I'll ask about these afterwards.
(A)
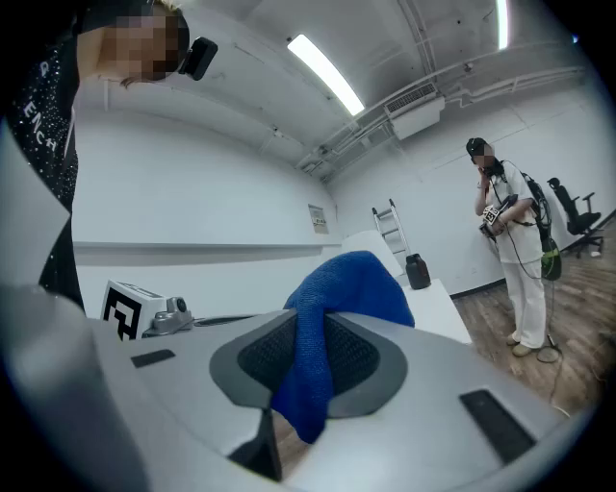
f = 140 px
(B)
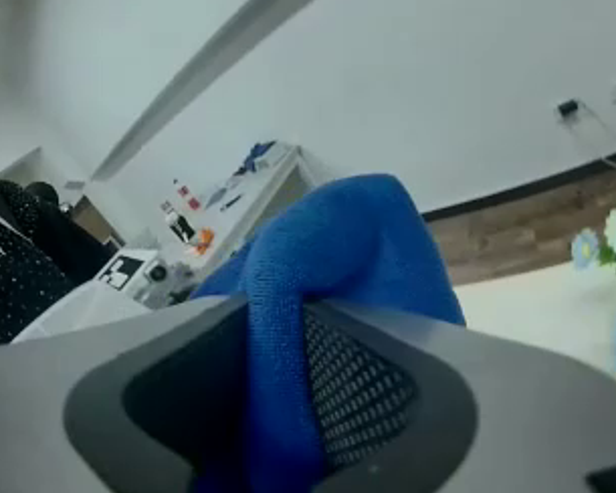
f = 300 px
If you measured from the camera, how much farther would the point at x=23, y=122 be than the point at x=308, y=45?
1.49 m
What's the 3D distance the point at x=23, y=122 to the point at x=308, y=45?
3.99 m
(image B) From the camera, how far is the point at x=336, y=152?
1.72 m
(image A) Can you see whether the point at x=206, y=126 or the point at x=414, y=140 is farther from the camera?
The point at x=414, y=140
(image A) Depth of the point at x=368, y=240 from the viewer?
0.45 m
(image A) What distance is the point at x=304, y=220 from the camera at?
2.38 m
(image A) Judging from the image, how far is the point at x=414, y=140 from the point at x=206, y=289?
3.87 m
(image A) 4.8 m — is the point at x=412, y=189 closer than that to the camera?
Yes
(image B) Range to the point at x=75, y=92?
2.06 m
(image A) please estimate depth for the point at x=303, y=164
2.72 m
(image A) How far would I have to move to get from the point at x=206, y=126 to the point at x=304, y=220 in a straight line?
2.10 m
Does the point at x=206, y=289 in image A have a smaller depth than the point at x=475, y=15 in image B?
No
